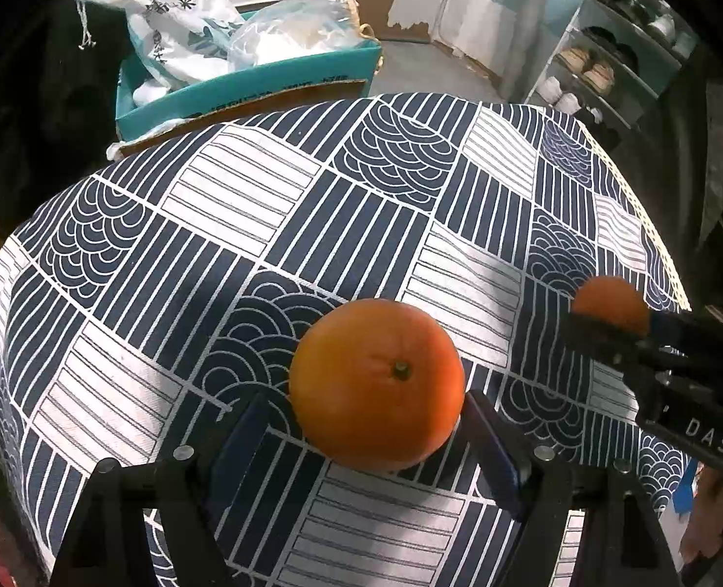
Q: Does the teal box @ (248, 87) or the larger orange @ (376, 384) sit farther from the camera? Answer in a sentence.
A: The teal box sits farther back.
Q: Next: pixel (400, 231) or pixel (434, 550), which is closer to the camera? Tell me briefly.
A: pixel (434, 550)
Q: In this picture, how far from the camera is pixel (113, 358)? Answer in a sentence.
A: It's roughly 0.109m from the lens.
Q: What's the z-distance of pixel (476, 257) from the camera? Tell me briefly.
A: 0.178m from the camera.
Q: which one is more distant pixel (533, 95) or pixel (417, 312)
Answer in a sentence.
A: My answer is pixel (533, 95).
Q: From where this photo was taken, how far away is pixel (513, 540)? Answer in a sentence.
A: The camera is 0.103m from pixel (513, 540).
